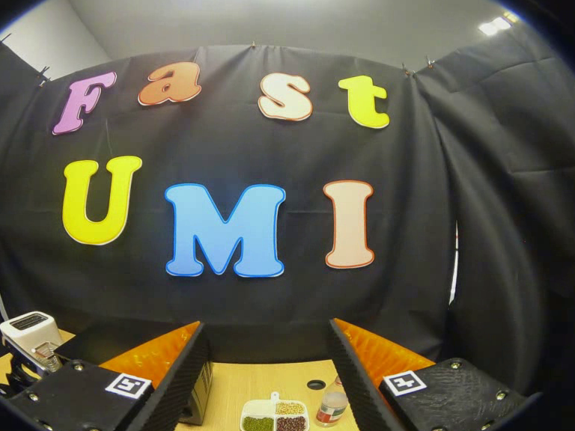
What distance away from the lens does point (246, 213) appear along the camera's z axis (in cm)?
65.1

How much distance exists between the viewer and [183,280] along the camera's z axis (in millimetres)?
597

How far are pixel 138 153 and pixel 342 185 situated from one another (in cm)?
63.3

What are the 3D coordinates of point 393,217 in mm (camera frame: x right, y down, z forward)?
(348, 4, 735)

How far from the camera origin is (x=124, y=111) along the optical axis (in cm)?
60.6

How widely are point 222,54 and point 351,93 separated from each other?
0.517 metres

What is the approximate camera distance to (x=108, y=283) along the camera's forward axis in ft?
1.786

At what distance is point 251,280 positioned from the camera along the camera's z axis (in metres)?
0.634

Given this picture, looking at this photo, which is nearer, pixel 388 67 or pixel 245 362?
pixel 245 362

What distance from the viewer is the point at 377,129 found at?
769 millimetres

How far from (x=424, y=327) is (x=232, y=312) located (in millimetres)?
691

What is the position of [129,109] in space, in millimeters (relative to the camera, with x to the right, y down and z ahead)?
(-523, -421, 610)

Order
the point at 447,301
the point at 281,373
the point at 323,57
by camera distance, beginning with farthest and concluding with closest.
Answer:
the point at 323,57 → the point at 447,301 → the point at 281,373

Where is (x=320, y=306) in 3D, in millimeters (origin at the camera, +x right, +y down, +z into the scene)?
(104, 303, 662)

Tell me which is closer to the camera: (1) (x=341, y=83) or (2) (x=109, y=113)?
(2) (x=109, y=113)

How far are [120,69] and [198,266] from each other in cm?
94.3

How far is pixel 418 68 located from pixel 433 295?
1.164m

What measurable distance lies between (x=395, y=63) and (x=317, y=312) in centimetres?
126.4

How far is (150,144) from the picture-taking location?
2.018 feet

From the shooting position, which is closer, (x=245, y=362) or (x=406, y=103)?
(x=245, y=362)

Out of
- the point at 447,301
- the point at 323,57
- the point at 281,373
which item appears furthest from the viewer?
the point at 323,57

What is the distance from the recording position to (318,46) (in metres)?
0.812

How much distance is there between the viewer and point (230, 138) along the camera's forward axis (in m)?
0.666
